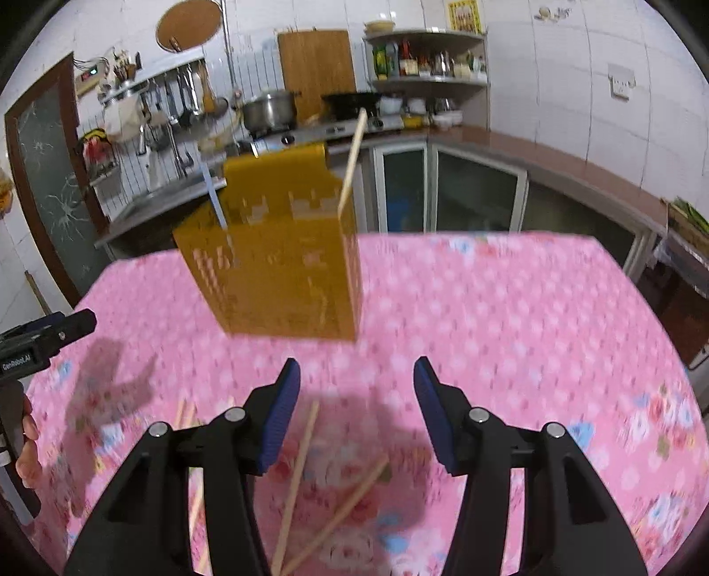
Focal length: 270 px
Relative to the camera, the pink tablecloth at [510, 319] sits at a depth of 0.255 m.
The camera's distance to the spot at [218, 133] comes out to 1.147 m.
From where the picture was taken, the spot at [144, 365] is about 0.244 m away.
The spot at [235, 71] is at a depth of 0.986 m.
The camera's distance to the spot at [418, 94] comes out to 1.423 m.
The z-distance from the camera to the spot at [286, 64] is 1.075 m.
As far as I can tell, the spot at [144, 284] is 0.373 m from the camera.
